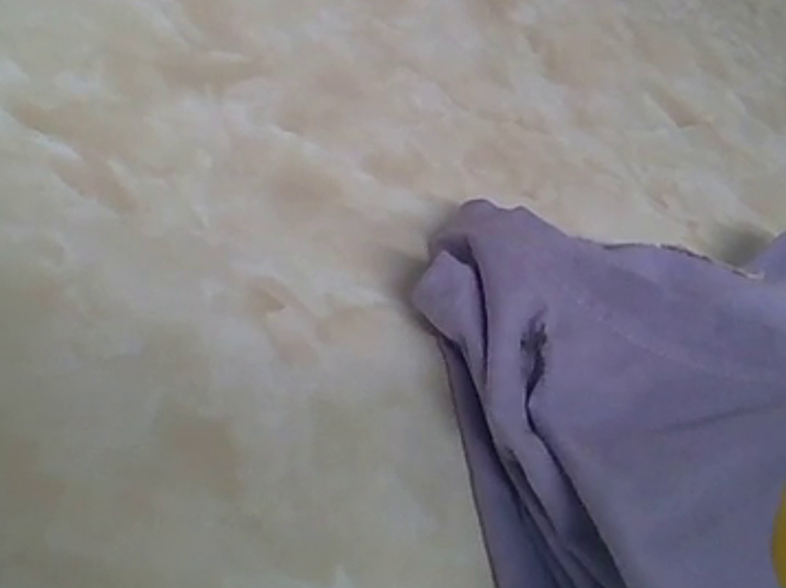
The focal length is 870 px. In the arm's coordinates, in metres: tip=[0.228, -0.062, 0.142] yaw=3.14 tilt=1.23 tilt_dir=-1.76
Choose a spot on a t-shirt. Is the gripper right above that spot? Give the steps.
T-shirt: pixel (703, 424)
Going straight down, the gripper lands: below the picture
Offset right in the picture ~ 0.174 m
Offset up in the picture ~ 0.088 m
Picture right, in the arm's axes = (cos(yaw), sin(yaw)) = (cos(3.14), sin(3.14)) = (-1.000, 0.002)
Picture up, in the arm's axes = (-sin(yaw), cos(yaw)) = (-0.002, -1.000)
Move = offset right * picture right + offset up * picture up = 0.174 * (-1.000, 0.002) + 0.088 * (-0.002, -1.000) = (-0.174, -0.088) m
Goal = tip + move = (0.228, -0.062) + (-0.174, -0.088) = (0.054, -0.150) m
Length of the move = sqrt((-0.174)**2 + (-0.088)**2) = 0.195 m
Lined up (within 0.02 m)? 0.195 >= 0.02, so no
